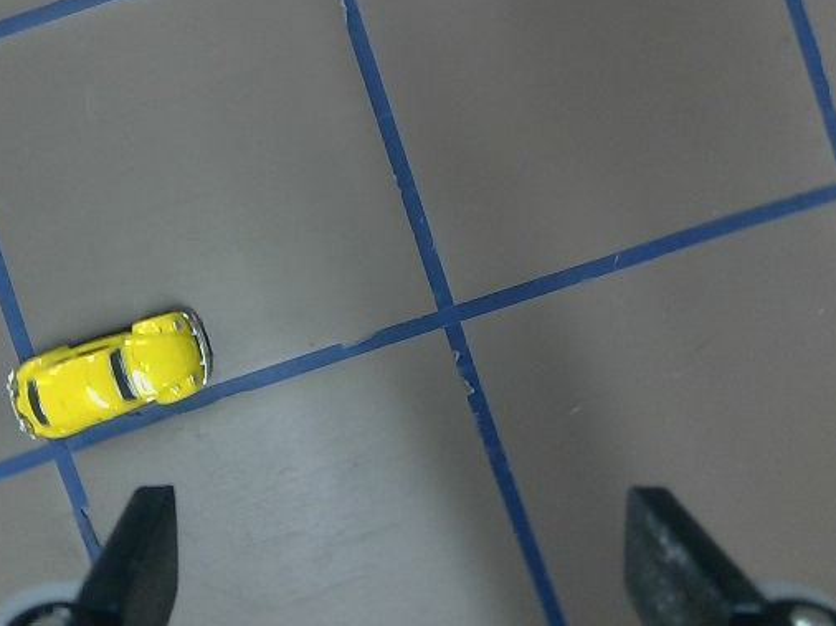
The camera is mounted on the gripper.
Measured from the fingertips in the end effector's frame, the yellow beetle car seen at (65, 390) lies 16.0 cm to the left, 5.6 cm down and 24.6 cm forward.
